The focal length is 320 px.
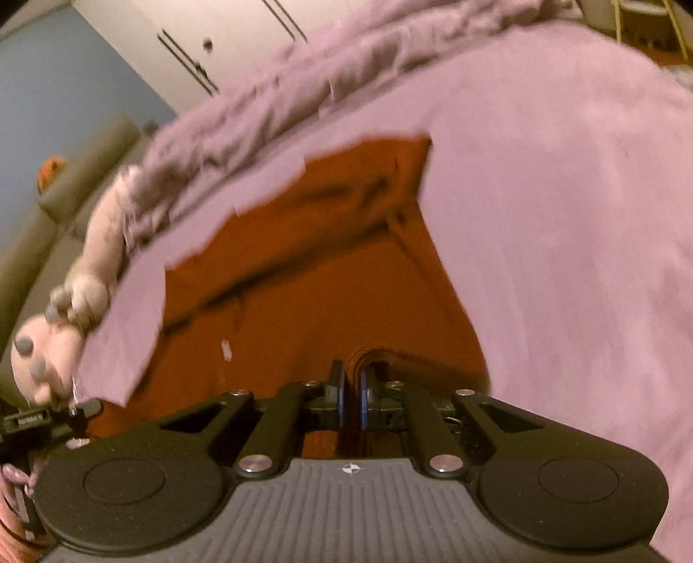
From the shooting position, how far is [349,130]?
0.514 metres

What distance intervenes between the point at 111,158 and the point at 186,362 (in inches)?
71.20

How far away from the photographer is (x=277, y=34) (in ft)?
5.481

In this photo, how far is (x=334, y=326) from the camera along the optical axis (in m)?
0.267

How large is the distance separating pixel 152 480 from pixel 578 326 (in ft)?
0.702

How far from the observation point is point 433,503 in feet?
0.151

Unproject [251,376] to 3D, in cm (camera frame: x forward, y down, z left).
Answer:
(28.8, 7.9, 9.4)

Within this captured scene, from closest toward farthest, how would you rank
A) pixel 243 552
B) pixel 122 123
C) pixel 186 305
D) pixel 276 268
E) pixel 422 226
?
pixel 243 552, pixel 422 226, pixel 276 268, pixel 186 305, pixel 122 123

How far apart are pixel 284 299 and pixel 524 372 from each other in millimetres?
235

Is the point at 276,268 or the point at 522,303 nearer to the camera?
the point at 522,303

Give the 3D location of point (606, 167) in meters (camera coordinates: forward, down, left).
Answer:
(0.199, -0.109, -0.222)

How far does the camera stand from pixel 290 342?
28.4 centimetres

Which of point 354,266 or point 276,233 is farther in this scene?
point 276,233

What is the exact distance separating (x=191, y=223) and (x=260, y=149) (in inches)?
10.00

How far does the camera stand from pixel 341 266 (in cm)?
30.5

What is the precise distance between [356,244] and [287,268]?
8.8cm

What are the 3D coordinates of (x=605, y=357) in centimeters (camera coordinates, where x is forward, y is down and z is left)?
(14.3, 3.8, -14.9)

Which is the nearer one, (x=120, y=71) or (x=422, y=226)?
(x=422, y=226)

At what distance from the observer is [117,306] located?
2.510 feet

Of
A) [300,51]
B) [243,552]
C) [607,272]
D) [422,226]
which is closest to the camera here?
[243,552]

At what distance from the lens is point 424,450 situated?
60 millimetres

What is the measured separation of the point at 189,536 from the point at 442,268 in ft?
0.785

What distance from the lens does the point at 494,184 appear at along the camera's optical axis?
10.44 inches
